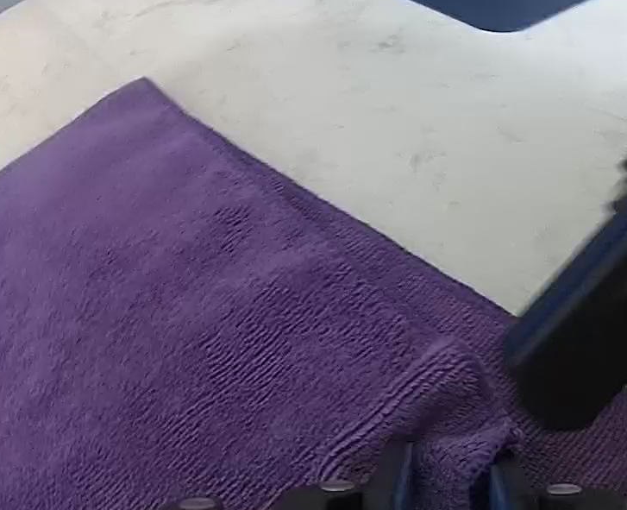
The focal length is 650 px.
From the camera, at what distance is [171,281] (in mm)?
231

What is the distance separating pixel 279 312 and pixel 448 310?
55mm

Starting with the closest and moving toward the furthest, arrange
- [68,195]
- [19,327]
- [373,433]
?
[373,433]
[19,327]
[68,195]

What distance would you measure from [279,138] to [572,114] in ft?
0.424

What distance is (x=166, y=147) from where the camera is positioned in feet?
0.934

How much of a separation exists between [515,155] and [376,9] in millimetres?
154

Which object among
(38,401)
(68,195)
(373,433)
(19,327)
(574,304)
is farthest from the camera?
(68,195)

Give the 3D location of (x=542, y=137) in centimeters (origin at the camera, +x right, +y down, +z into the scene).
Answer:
(9.4, -5.0, 25.3)

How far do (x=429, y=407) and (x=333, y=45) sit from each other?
0.730 feet

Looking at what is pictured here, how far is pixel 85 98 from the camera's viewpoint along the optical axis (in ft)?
1.139

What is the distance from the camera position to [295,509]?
0.311 feet

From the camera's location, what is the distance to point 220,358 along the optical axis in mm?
203

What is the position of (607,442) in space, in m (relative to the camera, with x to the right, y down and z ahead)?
(0.080, 0.052, 0.159)

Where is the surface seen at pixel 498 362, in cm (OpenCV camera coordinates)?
(5.5, 3.2, 18.4)

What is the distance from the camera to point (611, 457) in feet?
0.513

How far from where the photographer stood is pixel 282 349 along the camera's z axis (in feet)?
0.663

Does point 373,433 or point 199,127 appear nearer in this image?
point 373,433

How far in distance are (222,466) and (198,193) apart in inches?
4.65

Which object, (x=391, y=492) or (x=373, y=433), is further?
(x=373, y=433)

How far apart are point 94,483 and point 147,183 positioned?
0.133 meters

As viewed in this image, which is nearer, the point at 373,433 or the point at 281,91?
the point at 373,433

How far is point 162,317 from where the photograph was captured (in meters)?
0.219

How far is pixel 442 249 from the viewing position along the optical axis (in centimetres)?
22.3
